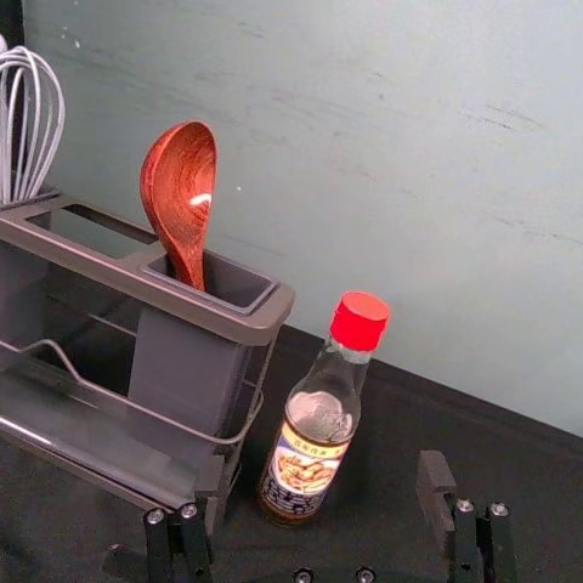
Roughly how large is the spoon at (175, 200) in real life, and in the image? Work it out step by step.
Actual span ≈ 7.1 cm
Edges: (170, 257), (182, 123)
Span in pixels = sqrt((182 - 170)^2 + (257 - 123)^2) = 135 px
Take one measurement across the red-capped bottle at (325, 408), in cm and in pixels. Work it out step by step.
Actual span ≈ 4.4 cm
Edges: (289, 396), (358, 419)
Span in pixels = sqrt((358 - 289)^2 + (419 - 396)^2) = 73 px
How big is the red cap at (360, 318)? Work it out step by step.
Actual span ≈ 3.5 cm
Edges: (348, 348), (371, 294)
Span in pixels = sqrt((371 - 348)^2 + (348 - 294)^2) = 59 px
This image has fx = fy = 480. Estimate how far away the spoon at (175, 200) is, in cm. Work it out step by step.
Distance = focal length * actual span / span in pixels = 480 * 7.1 / 135 = 25.2 cm
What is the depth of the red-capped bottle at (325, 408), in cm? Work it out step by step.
Distance = focal length * actual span / span in pixels = 480 * 4.4 / 73 = 28.9 cm
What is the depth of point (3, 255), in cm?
28.0
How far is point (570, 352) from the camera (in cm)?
80.8
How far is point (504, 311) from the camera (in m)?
0.805
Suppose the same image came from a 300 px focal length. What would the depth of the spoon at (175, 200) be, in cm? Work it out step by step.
Distance = focal length * actual span / span in pixels = 300 * 7.1 / 135 = 15.8 cm
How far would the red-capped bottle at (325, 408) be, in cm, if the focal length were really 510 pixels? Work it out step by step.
Distance = focal length * actual span / span in pixels = 510 * 4.4 / 73 = 30.7 cm
